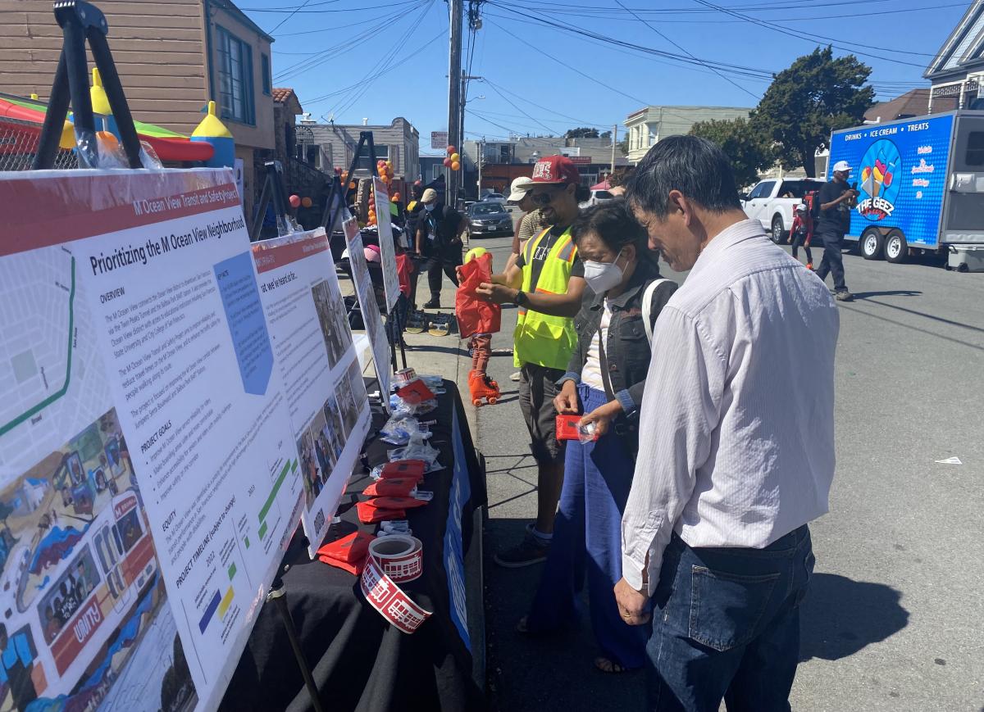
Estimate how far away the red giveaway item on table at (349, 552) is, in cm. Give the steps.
Edges: (317, 552), (362, 570)
Physical span ≈ 14.2 cm
Span in pixels = √((362 - 317)² + (570 - 552)²) = 48 px
Focal length ≈ 690 px
Distance from the camera = focal length · physical span / span in pixels = 690 · 14.2 / 48 = 204.1 cm
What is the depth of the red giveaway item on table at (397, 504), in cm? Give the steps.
Edges: (366, 502), (428, 502)
Physical span ≈ 20.8 cm
Span in pixels = 428 - 366 = 62 px
Distance from the camera = focal length · physical span / span in pixels = 690 · 20.8 / 62 = 231.5 cm
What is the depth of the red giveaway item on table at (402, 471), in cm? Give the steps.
Edges: (381, 468), (426, 470)
Physical span ≈ 16.4 cm
Span in pixels = √((426 - 381)² + (470 - 468)²) = 45 px
Distance from the camera = focal length · physical span / span in pixels = 690 · 16.4 / 45 = 251.5 cm
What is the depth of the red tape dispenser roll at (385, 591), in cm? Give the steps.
Edges: (404, 534), (404, 633)
Physical span ≈ 26.1 cm
Span in pixels = 633 - 534 = 99 px
Distance from the camera = focal length · physical span / span in pixels = 690 · 26.1 / 99 = 181.9 cm
